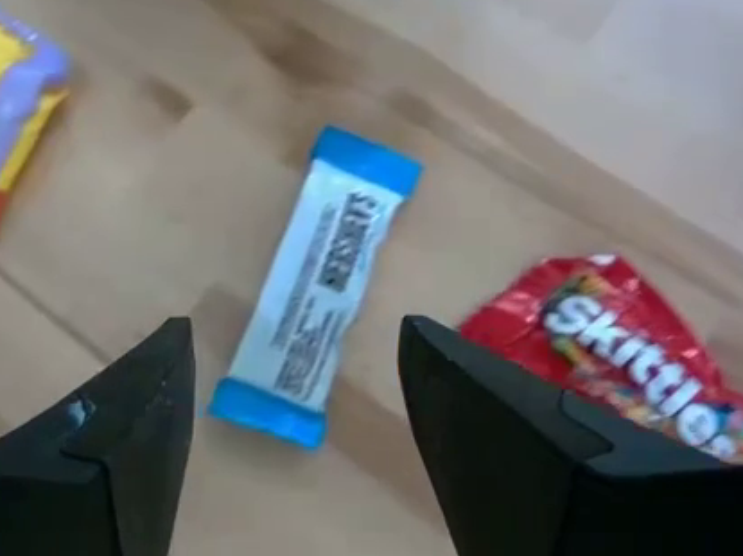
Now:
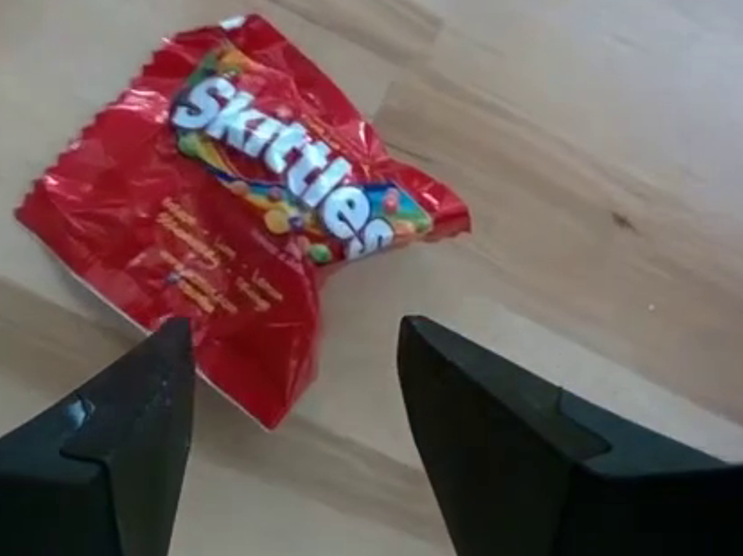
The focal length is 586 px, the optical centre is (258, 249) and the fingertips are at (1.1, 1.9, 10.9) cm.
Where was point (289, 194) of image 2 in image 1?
[649, 401]
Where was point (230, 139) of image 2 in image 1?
[598, 348]
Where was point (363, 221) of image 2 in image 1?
[711, 434]
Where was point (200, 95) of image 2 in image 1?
[569, 308]
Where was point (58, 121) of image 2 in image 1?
[451, 306]
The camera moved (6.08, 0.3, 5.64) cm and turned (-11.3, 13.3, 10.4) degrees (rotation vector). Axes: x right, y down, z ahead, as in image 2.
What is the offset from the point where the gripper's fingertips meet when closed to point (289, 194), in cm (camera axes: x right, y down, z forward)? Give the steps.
Same point in image 1: (649, 401)
Lens distortion: small
With the camera's turn undone = (649, 401) rotated by (11.3, -13.3, -10.4) degrees = (479, 221)
Disparity in x = 479 - 289 = 190 px
Pixels from centre = 479 - 258 = 221 px
Depth = (focal length * move right - pixels from centre * move ahead) / disparity = (586 * 6.08 - 221 * 5.64) / 190 = (3562.88 - 1246.44) / 190 = 2316.44 / 190 = 12.2 cm
Right of the camera = (x - centre x) * depth / focal length = (289 - 258) * 12.2 / 586 = 0.6 cm
Down from the camera = (y - centre y) * depth / focal length = (194 - 249) * 12.2 / 586 = -1.1 cm
From the fingertips = (right, down, depth) - fingertips = (0.6, -1.1, 12.2) - (1.1, 1.9, 10.9) = (-0.5, -3.0, 1.3) cm
Would the fingertips close on that exact spot? no
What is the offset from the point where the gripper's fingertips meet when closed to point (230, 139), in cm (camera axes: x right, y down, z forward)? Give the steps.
Same point in image 1: (598, 348)
Lens distortion: small
With the camera's turn undone = (598, 348) rotated by (11.3, -13.3, -10.4) degrees = (435, 183)
Disparity in x = 435 - 230 = 205 px
Pixels from centre = 435 - 258 = 177 px
Depth = (focal length * move right - pixels from centre * move ahead) / disparity = (586 * 6.08 - 177 * 5.64) / 205 = (3562.88 - 998.28) / 205 = 2564.6 / 205 = 12.5 cm
Right of the camera = (x - centre x) * depth / focal length = (230 - 258) * 12.5 / 586 = -0.6 cm
Down from the camera = (y - centre y) * depth / focal length = (139 - 249) * 12.5 / 586 = -2.3 cm
From the fingertips = (right, down, depth) - fingertips = (-0.6, -2.3, 12.5) - (1.1, 1.9, 10.9) = (-1.7, -4.2, 1.6) cm
Would the fingertips close on that exact spot? no
